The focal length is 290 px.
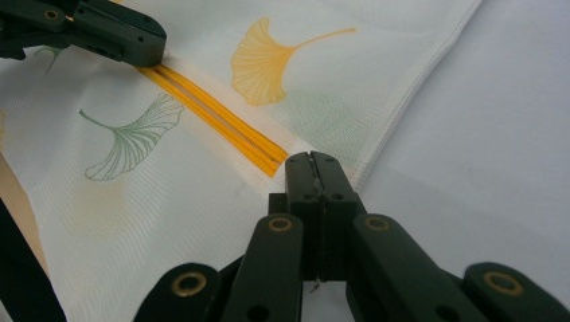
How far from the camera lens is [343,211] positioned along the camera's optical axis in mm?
68

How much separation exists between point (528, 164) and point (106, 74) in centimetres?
20.9

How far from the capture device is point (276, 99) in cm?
12.6

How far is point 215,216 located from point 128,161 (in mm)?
61

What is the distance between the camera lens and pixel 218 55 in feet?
0.498

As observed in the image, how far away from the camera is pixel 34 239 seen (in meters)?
0.144

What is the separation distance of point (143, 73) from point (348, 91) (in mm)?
118

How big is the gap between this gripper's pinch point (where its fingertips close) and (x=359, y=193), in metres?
0.022

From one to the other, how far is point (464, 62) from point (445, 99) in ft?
0.057

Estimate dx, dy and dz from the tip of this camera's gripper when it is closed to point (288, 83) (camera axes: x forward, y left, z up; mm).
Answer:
(18, 7, 41)

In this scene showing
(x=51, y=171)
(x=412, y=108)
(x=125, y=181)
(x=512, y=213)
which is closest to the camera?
(x=512, y=213)

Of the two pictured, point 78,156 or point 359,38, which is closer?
point 359,38

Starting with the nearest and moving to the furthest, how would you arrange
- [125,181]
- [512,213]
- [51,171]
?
1. [512,213]
2. [125,181]
3. [51,171]

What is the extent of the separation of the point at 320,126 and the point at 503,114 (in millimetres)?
61

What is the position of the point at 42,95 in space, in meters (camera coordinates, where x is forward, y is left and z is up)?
(0.187, 0.157, 0.042)

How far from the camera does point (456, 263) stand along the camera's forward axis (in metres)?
0.086

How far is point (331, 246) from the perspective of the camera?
2.81 inches

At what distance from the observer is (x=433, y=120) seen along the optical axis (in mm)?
104

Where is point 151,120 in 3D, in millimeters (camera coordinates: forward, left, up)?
(144, 66, 20)

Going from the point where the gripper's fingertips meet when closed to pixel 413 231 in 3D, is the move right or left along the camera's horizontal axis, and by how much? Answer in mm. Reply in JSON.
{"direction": "right", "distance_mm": 32}

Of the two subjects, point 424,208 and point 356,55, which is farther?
point 356,55

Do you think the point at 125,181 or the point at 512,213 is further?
the point at 125,181

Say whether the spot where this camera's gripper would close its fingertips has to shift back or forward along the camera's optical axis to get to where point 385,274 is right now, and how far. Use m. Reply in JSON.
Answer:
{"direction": "back", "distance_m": 0.061}

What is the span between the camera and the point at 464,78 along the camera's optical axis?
0.346 feet

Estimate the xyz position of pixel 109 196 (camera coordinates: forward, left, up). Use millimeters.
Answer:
(132, 80, -16)

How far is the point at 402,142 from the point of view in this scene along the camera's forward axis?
0.104 m
